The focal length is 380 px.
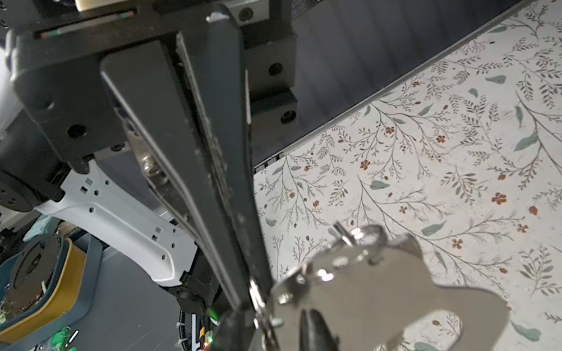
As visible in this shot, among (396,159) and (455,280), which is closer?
(455,280)

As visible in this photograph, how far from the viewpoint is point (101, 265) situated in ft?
2.950

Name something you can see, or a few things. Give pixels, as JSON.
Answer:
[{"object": "flat grey metal keyring plate", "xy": [394, 299]}, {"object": "silver split ring", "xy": [270, 341]}]

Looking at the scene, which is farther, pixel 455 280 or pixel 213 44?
pixel 455 280

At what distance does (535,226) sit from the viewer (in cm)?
47.3

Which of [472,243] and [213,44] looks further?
[472,243]

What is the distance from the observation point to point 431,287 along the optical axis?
118 millimetres

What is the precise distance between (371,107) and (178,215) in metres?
0.639

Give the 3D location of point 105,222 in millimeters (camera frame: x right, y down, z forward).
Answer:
(-205, 48, 447)

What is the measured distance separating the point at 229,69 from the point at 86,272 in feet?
2.859

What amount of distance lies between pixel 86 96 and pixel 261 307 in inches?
3.31

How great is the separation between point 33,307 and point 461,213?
32.25 inches

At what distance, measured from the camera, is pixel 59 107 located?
0.396 ft

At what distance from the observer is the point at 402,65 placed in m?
0.768

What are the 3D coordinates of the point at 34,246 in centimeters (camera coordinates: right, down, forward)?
(-57.6, 14.8, 89.9)

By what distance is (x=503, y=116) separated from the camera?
568mm

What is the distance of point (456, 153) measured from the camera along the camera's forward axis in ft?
1.900

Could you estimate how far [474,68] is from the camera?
2.120ft
